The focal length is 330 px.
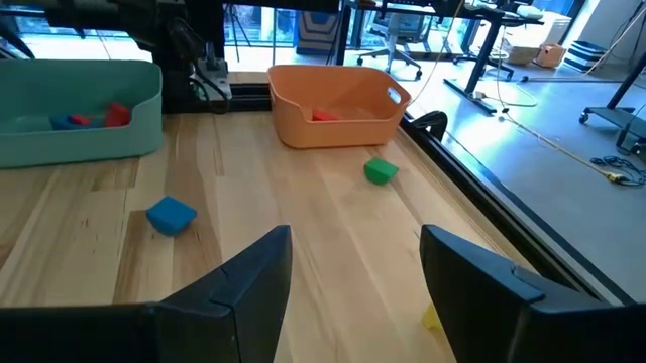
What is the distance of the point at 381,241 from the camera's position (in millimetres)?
357

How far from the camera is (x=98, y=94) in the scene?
1.481 ft

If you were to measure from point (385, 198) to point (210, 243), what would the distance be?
0.700 ft

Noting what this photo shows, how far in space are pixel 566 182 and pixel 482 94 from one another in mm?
1300

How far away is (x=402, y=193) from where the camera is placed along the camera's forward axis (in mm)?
429

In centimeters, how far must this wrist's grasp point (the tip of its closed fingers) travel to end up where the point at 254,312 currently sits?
4.8

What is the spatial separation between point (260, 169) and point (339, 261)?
17.1cm

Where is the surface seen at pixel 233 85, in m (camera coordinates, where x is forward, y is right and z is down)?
(0.578, -0.169, -0.171)

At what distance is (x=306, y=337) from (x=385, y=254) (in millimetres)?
121

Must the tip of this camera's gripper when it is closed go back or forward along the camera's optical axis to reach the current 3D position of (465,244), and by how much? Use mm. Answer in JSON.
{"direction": "back", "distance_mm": 20}

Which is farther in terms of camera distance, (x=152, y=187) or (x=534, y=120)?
(x=534, y=120)

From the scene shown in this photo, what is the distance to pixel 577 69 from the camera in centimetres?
396.8

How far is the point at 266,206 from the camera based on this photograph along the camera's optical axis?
1.236 feet

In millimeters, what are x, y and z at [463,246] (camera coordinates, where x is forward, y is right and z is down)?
(87, 35, 17)

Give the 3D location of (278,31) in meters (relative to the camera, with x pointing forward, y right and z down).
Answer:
(3.236, -0.509, -1.486)

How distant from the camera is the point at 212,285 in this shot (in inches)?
2.60

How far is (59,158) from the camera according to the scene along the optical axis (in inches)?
14.71

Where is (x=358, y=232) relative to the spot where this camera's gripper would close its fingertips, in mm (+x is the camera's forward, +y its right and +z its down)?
(254, 22, 37)

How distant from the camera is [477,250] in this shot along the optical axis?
0.278 ft

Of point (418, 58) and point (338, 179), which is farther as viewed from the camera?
point (418, 58)

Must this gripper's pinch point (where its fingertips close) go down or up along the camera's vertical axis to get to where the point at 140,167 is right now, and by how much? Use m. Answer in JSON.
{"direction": "up", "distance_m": 0.036}

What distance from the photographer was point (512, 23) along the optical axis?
243.7 cm

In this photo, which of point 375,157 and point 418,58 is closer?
point 375,157

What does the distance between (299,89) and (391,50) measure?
9.916 ft

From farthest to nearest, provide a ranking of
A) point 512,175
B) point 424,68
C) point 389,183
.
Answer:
point 424,68 → point 512,175 → point 389,183

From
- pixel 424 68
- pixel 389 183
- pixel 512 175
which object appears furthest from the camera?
pixel 424 68

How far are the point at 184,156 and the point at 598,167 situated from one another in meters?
2.825
